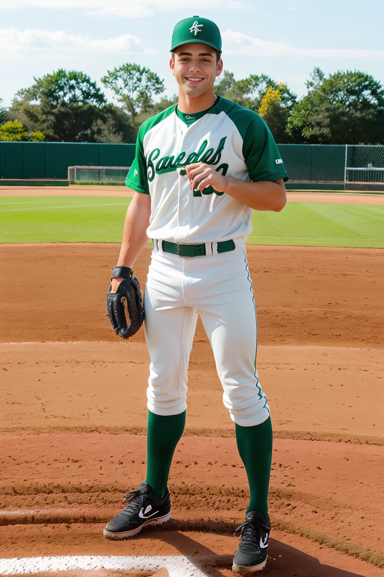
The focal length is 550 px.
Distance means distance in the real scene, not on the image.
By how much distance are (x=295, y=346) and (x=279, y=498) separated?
7.83 ft

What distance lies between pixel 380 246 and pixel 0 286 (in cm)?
681

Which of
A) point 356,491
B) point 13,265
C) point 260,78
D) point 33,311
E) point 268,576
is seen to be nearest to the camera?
point 268,576

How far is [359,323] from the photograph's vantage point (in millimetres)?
5578

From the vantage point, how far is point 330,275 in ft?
25.5

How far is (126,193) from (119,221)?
38.7ft

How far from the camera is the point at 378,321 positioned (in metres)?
5.64

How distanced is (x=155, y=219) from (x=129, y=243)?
22cm

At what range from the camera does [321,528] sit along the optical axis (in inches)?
92.0

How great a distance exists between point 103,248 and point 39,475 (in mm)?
7127

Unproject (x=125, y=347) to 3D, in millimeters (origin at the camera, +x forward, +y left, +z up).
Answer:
(4824, 580, -517)

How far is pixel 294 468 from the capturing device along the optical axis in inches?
111

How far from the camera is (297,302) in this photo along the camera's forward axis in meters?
6.37

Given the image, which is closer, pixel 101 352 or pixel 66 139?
pixel 101 352

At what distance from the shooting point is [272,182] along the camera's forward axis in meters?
2.20

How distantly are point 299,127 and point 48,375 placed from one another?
44.1 metres

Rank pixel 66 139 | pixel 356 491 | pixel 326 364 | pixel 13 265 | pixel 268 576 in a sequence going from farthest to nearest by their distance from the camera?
pixel 66 139 > pixel 13 265 > pixel 326 364 > pixel 356 491 > pixel 268 576

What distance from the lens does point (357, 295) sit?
6.67 metres

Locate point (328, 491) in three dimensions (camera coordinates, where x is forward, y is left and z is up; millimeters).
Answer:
(2605, -647, -961)

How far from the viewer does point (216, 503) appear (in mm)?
2514

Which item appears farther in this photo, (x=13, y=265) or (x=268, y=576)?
(x=13, y=265)

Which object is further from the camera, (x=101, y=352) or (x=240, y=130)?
(x=101, y=352)

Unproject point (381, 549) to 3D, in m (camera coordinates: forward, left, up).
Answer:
(2.20, -0.76, -1.04)
